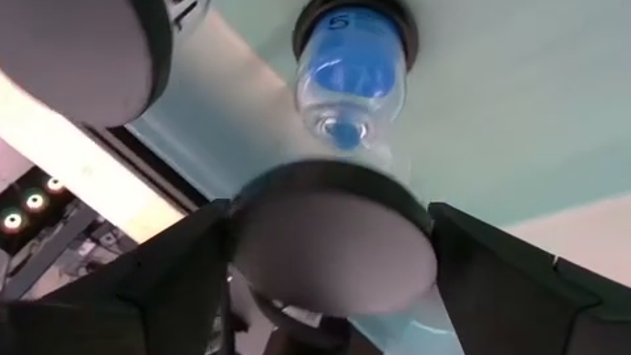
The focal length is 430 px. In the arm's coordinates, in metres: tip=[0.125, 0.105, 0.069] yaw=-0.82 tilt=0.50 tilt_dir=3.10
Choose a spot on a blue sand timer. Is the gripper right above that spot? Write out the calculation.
Blue sand timer: pixel (350, 88)
Where the gripper would land: (352, 158)
Error right in the image ≈ -0.006 m
Error up in the image ≈ 0.017 m
Image right, in the arm's axes = (cos(yaw), sin(yaw)) = (cos(-0.82), sin(-0.82)) = (0.682, -0.731)
Image up, in the arm's axes = (-sin(yaw), cos(yaw)) = (0.731, 0.682)
Move = error right * image right + error up * image up = -0.006 * (0.682, -0.731) + 0.017 * (0.731, 0.682) = (0.008, 0.016) m
Target = tip + move = (0.125, 0.105) + (0.008, 0.016) = (0.133, 0.121) m
Length of the move = sqrt(0.008^2 + 0.016^2) = 0.018 m
Lined up (within 0.02 m)? 0.018 < 0.02, so yes
